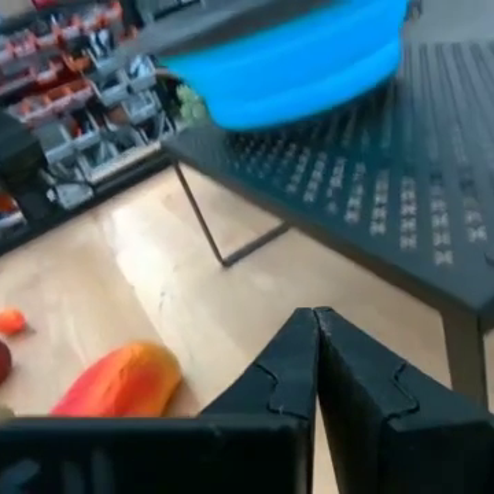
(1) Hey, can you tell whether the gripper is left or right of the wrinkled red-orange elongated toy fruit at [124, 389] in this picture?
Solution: Right.
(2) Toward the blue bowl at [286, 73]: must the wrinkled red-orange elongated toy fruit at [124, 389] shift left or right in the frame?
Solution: Right.
